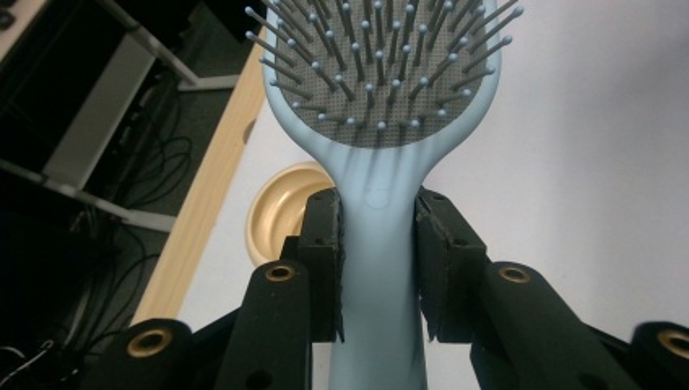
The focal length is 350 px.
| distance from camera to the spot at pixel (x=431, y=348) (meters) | 0.284 |
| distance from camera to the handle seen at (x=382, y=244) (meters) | 0.092 |
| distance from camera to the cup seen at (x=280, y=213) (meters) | 0.310 |
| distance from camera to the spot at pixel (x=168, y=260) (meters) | 0.476 |
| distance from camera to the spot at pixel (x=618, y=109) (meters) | 0.303 |
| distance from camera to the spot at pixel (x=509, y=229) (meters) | 0.298 |
